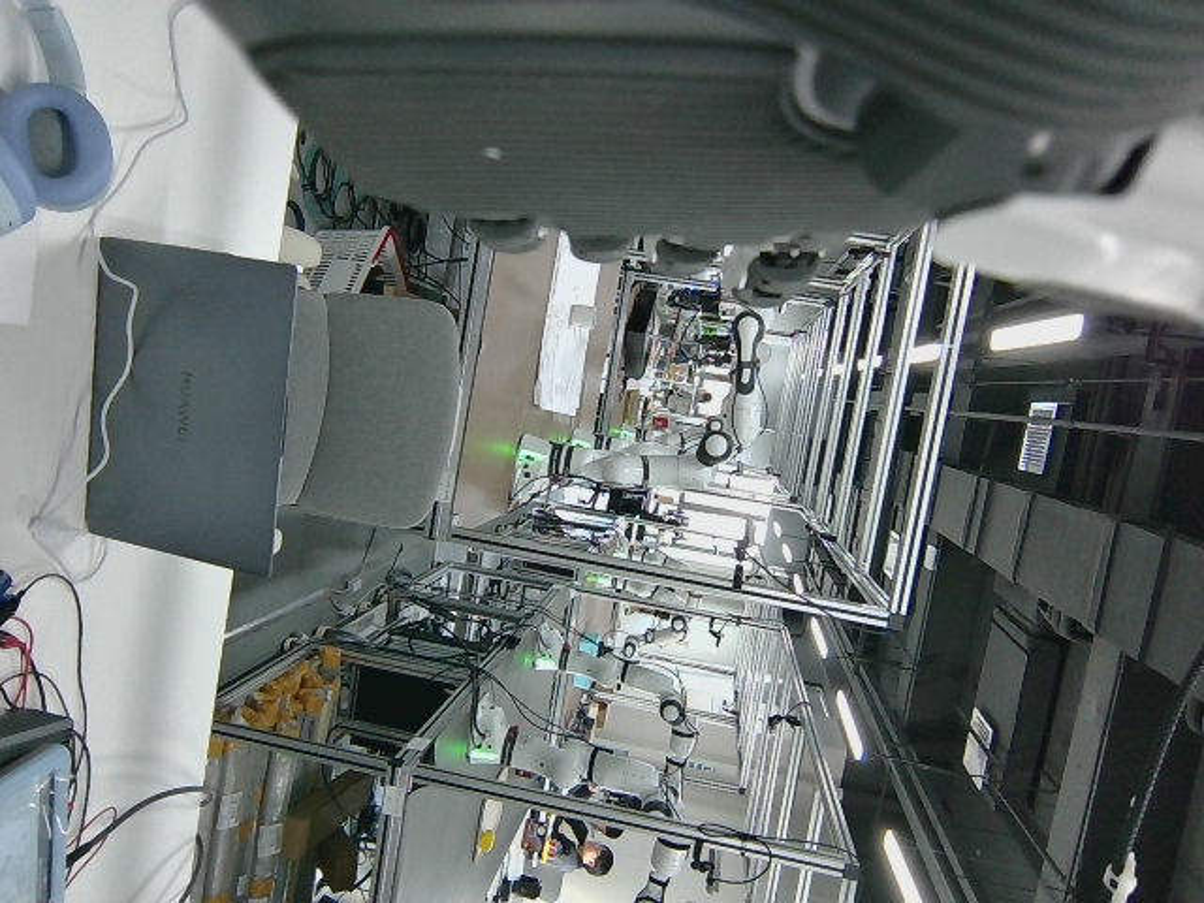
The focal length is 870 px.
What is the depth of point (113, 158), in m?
0.815
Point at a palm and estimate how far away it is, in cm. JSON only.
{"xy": [715, 96], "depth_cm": 8.9}
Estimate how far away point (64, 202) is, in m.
0.783
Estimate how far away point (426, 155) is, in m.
0.105
